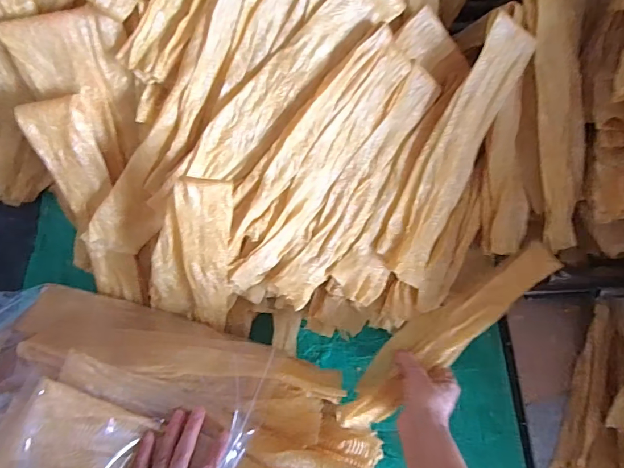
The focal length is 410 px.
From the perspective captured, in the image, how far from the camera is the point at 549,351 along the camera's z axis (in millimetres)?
650

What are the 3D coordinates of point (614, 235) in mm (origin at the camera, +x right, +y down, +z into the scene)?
(426, 2, 618)

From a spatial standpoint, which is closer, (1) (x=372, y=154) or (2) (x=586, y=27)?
(1) (x=372, y=154)

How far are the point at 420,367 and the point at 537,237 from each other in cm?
28.8

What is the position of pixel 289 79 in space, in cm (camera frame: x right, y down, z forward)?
(-2.8, -18.4, 48.5)

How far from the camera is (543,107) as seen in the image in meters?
0.57

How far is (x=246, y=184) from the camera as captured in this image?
0.49 meters

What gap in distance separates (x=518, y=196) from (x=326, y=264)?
1.043 ft

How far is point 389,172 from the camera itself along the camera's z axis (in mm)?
542

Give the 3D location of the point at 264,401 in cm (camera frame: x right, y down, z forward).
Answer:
(-5.5, 18.7, 45.8)

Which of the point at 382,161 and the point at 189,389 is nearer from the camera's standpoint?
the point at 189,389

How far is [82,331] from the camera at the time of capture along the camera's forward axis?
19.05 inches

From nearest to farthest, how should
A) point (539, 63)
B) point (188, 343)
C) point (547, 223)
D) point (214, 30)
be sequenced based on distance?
point (214, 30)
point (188, 343)
point (539, 63)
point (547, 223)

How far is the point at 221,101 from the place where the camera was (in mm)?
477

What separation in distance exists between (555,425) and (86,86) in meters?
0.77

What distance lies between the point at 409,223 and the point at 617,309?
1.156ft

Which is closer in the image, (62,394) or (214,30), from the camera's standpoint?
(62,394)

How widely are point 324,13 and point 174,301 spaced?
41.0cm

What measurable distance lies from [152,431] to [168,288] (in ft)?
0.57

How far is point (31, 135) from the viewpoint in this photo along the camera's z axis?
447mm

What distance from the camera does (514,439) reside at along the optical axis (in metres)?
0.60

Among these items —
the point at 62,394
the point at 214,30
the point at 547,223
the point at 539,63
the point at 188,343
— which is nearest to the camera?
the point at 62,394

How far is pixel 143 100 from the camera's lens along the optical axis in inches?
18.20
